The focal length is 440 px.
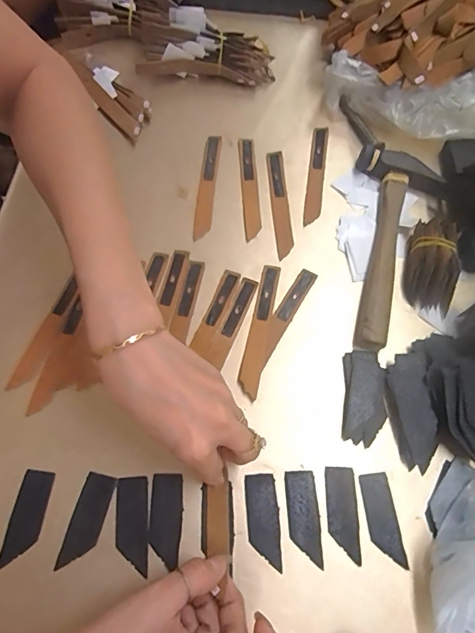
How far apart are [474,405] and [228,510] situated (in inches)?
8.16

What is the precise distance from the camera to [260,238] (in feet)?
1.389

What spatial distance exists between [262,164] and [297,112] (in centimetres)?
8.6

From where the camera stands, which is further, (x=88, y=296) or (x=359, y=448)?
(x=359, y=448)

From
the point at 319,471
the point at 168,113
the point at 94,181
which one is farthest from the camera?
the point at 168,113

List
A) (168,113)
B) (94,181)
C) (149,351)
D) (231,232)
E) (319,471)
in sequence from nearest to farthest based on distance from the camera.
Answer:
(149,351) < (94,181) < (319,471) < (231,232) < (168,113)

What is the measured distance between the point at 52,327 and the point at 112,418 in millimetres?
98

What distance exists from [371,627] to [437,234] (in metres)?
0.318

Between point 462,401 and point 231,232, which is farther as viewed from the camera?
point 231,232

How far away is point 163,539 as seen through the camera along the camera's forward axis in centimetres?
31.7

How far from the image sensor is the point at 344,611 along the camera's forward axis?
0.302m

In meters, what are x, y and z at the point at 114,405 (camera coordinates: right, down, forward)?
(-0.098, 0.072, 0.349)

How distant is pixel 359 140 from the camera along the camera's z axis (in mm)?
478

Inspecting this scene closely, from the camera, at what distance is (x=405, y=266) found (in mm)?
412

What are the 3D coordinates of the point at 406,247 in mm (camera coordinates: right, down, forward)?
(166, -68, 429)

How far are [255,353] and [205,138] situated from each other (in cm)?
24.4

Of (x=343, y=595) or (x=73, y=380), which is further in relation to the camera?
(x=73, y=380)

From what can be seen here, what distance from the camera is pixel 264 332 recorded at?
38.2cm

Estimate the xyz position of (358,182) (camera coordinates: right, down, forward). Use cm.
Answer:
(12.7, -14.0, 45.6)

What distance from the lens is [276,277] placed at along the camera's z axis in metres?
0.405

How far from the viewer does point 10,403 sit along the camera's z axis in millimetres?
346

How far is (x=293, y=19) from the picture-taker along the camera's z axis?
21.53 inches

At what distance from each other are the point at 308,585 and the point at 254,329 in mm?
197
